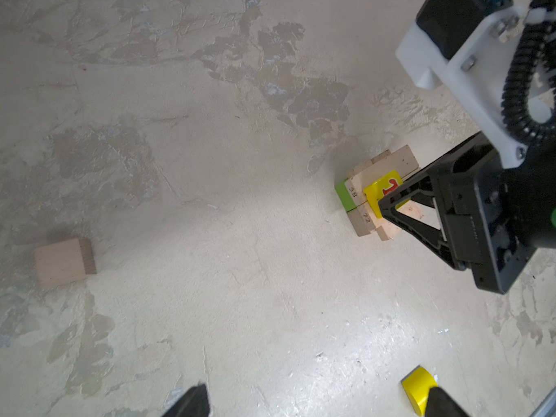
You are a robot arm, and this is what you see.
How far left or right of the fingertips is the loose tan wood cube @ [62, 262]?
[a] 0.19 m to the left
[b] 0.19 m to the right
-> [a] 0.19 m to the left
Estimate how much forward motion is left before the fingertips come level with the loose tan wood cube @ [62, 262].
[a] 0.03 m
[b] 0.06 m
[c] 0.01 m
[d] 0.12 m
-> [d] 0.12 m
